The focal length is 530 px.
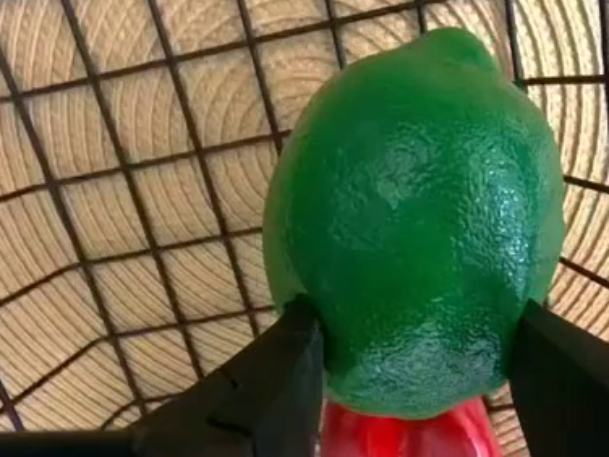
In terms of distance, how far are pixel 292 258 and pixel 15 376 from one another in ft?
0.56

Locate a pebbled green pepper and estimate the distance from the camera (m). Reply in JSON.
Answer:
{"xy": [412, 222], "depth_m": 0.089}

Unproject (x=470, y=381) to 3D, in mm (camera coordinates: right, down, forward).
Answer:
(31, 28, 94)

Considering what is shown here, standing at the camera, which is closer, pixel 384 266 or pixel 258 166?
pixel 384 266

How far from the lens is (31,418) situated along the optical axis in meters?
0.22

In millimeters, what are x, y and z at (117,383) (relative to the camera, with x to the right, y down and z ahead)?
(-71, 60, 212)

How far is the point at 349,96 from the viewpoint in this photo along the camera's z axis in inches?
3.73

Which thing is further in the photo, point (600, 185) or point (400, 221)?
point (600, 185)

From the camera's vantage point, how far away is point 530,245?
0.09 metres

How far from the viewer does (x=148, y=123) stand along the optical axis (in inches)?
6.96

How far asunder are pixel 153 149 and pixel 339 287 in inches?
4.25

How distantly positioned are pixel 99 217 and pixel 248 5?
0.09m

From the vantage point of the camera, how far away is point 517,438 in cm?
19.4

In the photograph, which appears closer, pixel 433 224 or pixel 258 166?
pixel 433 224

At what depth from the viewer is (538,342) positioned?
8.2 centimetres

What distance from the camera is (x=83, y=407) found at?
0.22 meters

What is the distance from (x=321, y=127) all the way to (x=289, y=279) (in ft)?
0.10

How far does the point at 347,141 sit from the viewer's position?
0.298 feet
